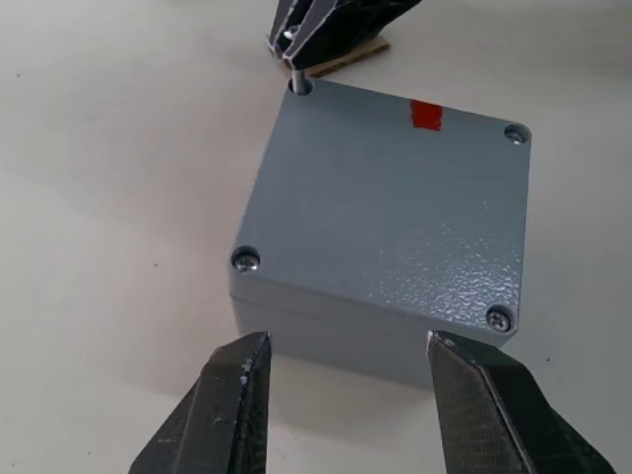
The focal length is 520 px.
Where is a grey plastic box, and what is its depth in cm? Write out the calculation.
Pixel: (381, 234)
Edge pixels: (247, 206), (520, 265)
Span in pixels = √((520 - 247)² + (265 - 206)²) = 279 px
Real span ≈ 7.3 cm
Distance from the camera = focal length × real span / span in pixels = 520 × 7.3 / 279 = 13.6 cm
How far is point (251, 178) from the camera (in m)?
0.194
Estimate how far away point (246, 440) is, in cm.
6.7
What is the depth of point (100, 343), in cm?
16.6
